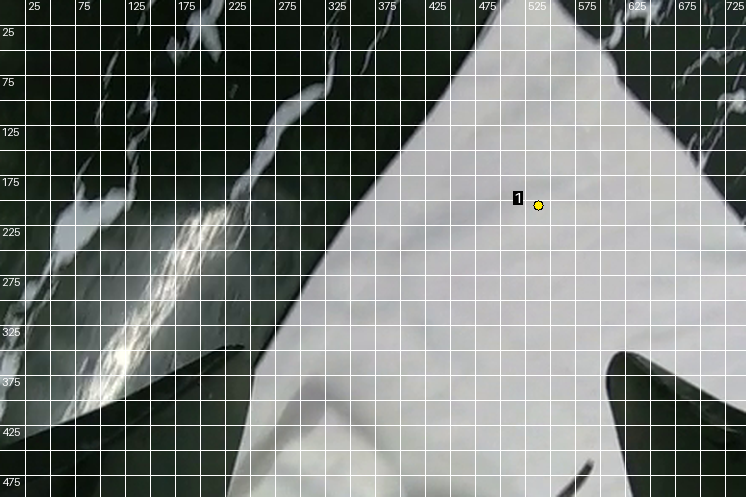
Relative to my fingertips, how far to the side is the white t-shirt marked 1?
Right by 1.8in
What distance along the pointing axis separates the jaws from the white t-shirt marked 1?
5.0in
